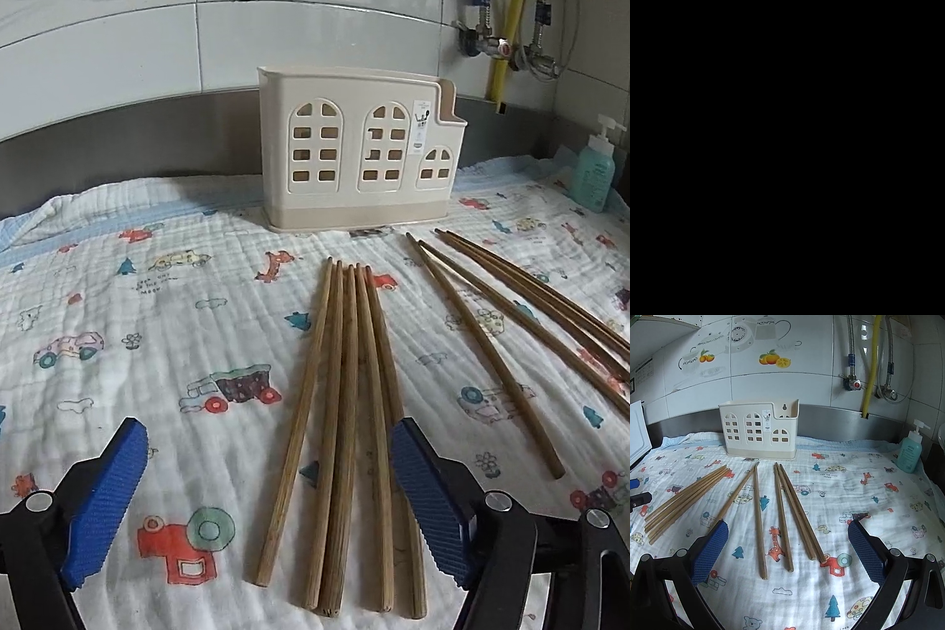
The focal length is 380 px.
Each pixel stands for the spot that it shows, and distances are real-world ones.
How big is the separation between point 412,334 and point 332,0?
1.309ft

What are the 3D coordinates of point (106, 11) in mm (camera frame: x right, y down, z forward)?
(-200, -315, 256)

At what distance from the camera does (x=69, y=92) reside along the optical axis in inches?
11.55

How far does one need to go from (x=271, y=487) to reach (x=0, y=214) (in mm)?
406

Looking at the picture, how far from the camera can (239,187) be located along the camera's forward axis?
39.8 centimetres

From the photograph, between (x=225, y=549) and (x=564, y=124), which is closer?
(x=225, y=549)

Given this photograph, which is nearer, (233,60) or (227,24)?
(227,24)

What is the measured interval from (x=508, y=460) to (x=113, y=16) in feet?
1.631

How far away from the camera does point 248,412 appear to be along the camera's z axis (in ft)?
0.636

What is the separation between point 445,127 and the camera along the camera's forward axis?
0.310 m

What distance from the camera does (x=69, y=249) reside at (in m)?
0.304

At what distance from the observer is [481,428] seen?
19.3 centimetres

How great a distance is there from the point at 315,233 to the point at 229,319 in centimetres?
13.3

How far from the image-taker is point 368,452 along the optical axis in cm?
18.1

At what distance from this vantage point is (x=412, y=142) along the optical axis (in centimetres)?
31.1

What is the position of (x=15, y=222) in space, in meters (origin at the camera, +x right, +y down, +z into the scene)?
(-0.314, -0.102, 0.307)

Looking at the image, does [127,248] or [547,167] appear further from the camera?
[547,167]

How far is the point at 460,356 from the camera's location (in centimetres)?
23.2

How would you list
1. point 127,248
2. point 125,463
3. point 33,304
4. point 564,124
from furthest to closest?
point 564,124, point 127,248, point 33,304, point 125,463

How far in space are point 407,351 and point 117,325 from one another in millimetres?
191

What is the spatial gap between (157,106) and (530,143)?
0.624 m

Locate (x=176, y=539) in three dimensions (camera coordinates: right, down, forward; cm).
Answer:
(-5.7, 9.7, 13.7)

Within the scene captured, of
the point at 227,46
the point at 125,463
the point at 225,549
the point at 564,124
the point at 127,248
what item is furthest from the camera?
the point at 564,124
